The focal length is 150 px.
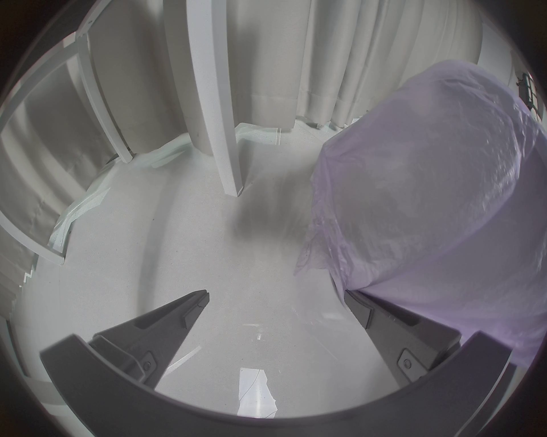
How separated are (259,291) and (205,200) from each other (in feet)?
0.583

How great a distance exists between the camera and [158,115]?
0.779 feet

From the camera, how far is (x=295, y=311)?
17.1cm

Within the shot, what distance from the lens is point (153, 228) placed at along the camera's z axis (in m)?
0.216

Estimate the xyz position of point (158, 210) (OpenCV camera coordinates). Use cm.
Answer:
(-21.1, -1.5, 23.3)

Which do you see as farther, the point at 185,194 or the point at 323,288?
the point at 185,194

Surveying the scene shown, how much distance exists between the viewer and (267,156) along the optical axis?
32.2 cm

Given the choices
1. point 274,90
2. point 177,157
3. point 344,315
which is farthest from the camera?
point 177,157

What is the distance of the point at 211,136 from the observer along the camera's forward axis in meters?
0.154

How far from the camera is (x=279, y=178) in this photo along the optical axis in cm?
28.5

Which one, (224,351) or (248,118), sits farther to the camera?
(248,118)

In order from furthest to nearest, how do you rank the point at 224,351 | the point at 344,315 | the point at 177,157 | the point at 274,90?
the point at 177,157, the point at 274,90, the point at 344,315, the point at 224,351

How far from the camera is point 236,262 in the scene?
20.0 cm

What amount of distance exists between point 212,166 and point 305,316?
323 millimetres

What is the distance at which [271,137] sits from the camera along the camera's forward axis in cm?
36.2

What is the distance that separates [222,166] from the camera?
19.6 cm

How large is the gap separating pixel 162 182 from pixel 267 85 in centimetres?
30.7

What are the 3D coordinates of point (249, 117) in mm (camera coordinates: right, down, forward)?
(-56, -252, 321)

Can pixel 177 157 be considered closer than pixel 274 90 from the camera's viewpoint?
No

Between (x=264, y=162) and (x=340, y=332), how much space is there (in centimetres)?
33.4

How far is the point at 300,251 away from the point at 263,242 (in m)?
0.056

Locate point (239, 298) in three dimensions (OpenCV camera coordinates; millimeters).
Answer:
(-43, 103, 176)

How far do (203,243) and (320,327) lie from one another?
203 mm
